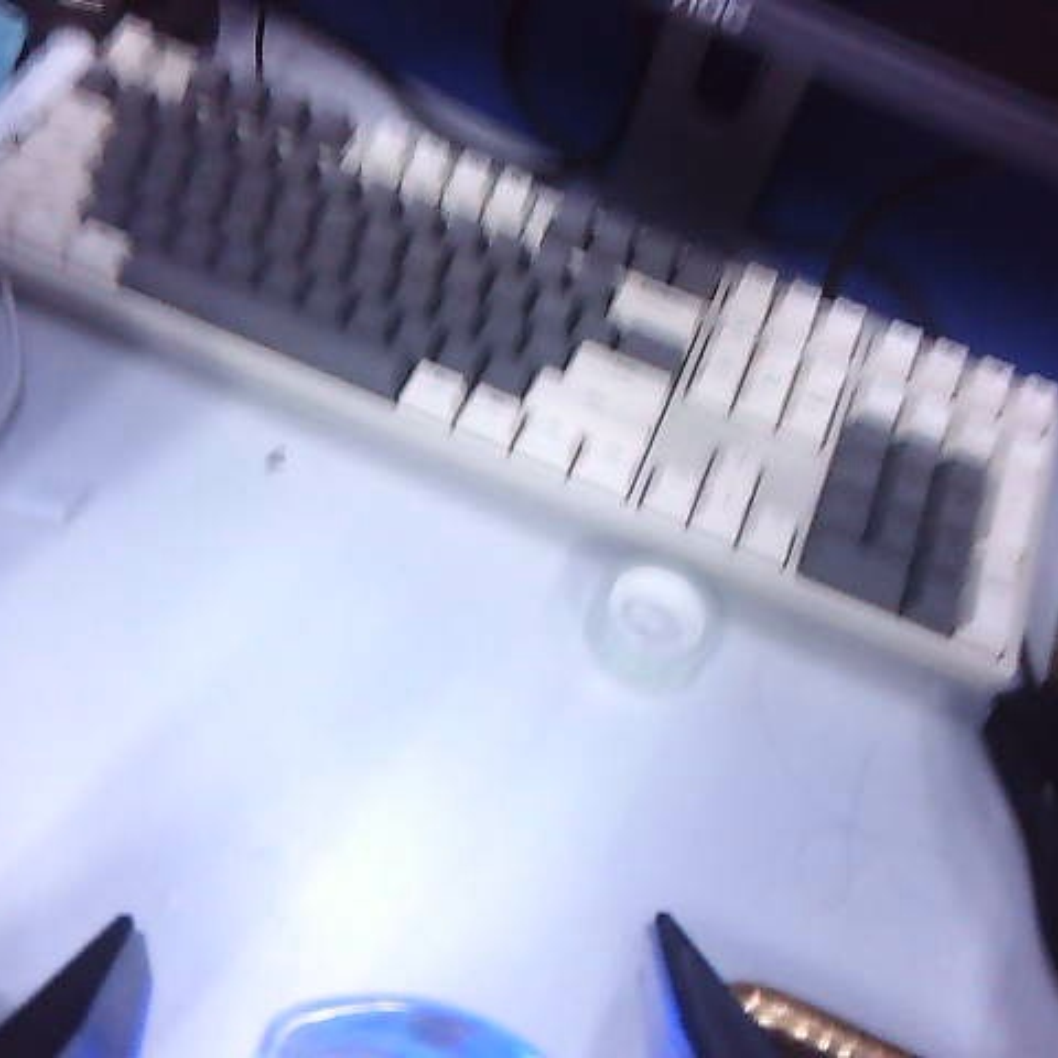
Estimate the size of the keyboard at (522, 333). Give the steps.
Real span ≈ 43.6 cm
Opposite edges: (21, 129), (1037, 543)
Span in the image = √((1037 − 21)² + (543 − 129)²) = 1097 px
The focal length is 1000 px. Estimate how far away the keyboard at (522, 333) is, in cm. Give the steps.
Distance = focal length × real span / span in the image = 1000 × 43.6 / 1097 = 39.7 cm
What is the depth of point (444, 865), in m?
0.318
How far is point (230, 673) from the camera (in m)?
0.341
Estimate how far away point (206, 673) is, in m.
0.340
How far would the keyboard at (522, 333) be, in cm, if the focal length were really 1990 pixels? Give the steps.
Distance = focal length × real span / span in the image = 1990 × 43.6 / 1097 = 79.1 cm
